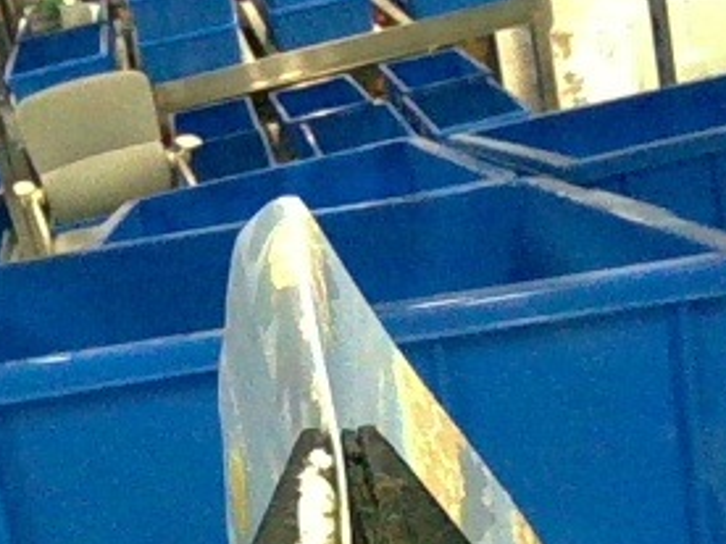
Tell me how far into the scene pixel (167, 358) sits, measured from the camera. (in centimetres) ~41.8 cm
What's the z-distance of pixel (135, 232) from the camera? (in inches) ~41.2 in
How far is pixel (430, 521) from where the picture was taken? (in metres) ~0.084 m
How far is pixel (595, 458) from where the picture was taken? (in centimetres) ~45.9 cm
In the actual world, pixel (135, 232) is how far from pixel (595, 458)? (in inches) ~26.9 in
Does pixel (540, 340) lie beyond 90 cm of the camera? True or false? False
